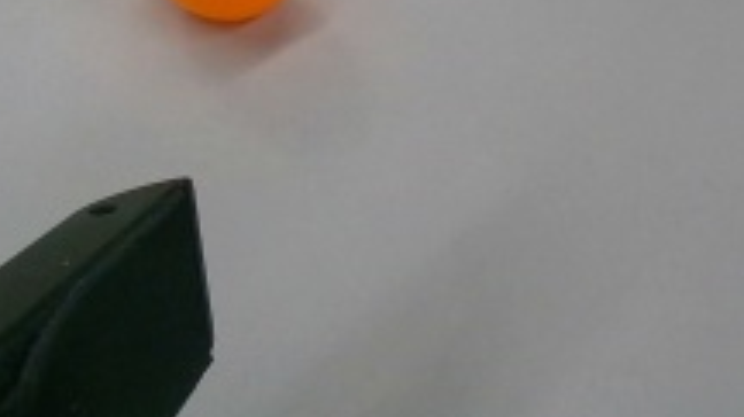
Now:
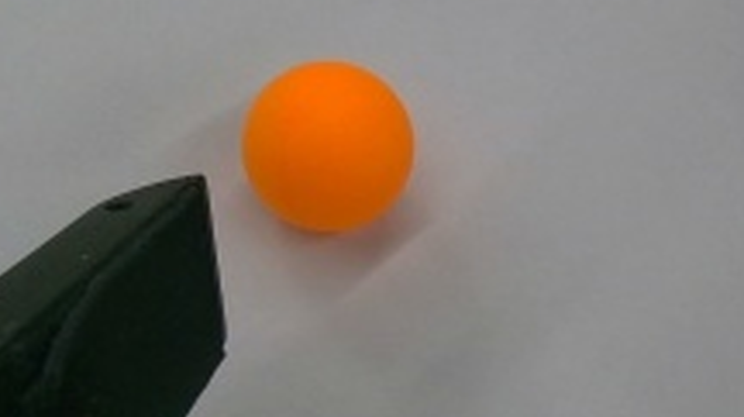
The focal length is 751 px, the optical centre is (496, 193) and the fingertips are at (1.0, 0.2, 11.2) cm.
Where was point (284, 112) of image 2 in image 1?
out of view
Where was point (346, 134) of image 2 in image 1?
out of view
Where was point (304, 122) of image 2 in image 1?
out of view
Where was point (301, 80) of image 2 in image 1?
out of view
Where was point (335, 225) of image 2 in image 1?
[234, 15]
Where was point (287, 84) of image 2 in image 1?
out of view
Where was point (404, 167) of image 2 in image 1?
out of view
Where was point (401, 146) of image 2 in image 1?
out of view
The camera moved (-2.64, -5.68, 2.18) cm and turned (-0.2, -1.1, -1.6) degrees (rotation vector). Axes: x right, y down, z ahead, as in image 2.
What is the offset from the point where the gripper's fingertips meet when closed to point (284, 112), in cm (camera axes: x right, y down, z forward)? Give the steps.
Match in image 1: out of view, so can't triangulate
Depth by eye ~ 16.5 cm
Right of the camera = (x - centre x) * depth / focal length = (284 - 496) * 16.5 / 751 = -4.7 cm
Down from the camera = (y - centre y) * depth / focal length = (112 - 193) * 16.5 / 751 = -1.8 cm
Offset = (right, down, depth) - fingertips = (-4.7, -1.8, 16.5) - (1.0, 0.2, 11.2) = (-5.7, -2.0, 5.3) cm
Between the fingers? no
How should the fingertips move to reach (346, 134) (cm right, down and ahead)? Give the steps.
Match in image 1: out of view, so can't triangulate
Depth by eye ~ 16.5 cm
Right of the camera = (x - centre x) * depth / focal length = (346 - 496) * 16.5 / 751 = -3.3 cm
Down from the camera = (y - centre y) * depth / focal length = (134 - 193) * 16.5 / 751 = -1.3 cm
Offset = (right, down, depth) - fingertips = (-3.3, -1.3, 16.5) - (1.0, 0.2, 11.2) = (-4.3, -1.5, 5.3) cm
Between the fingers? no
